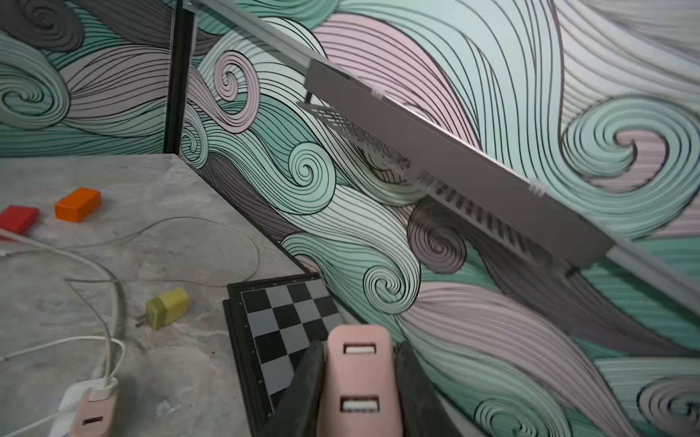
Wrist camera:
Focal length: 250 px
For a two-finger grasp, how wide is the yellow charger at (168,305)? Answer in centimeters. 4.3 cm
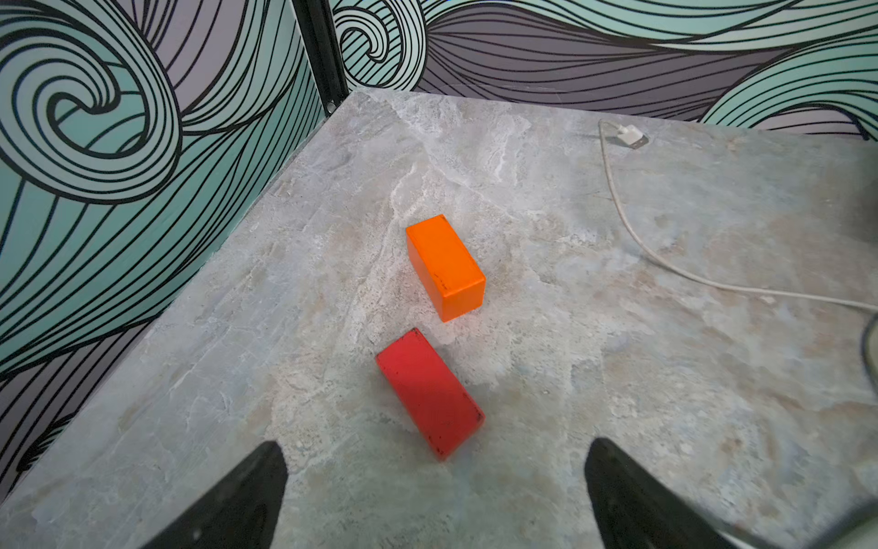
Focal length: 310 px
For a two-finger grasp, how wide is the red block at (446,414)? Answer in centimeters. 3.0 cm
